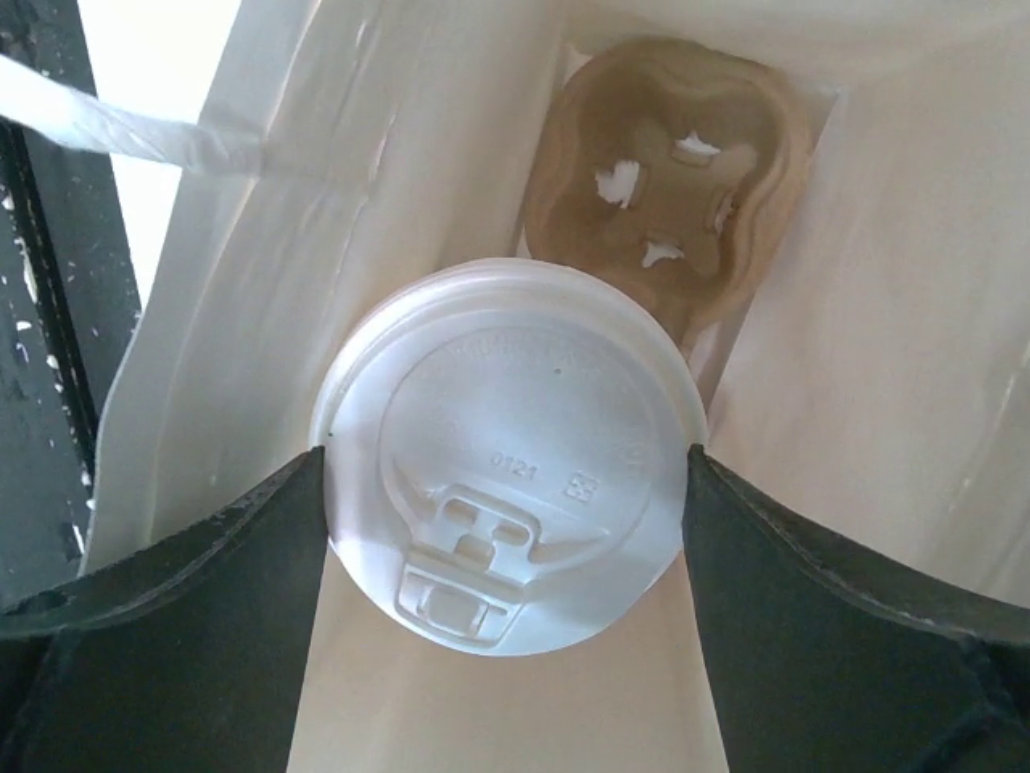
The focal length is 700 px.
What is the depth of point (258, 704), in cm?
10.0
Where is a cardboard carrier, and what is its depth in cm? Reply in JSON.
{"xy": [663, 177], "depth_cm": 23.4}
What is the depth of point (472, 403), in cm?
14.1
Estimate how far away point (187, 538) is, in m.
0.095
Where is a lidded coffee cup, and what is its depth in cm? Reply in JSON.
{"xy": [519, 403], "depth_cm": 14.1}
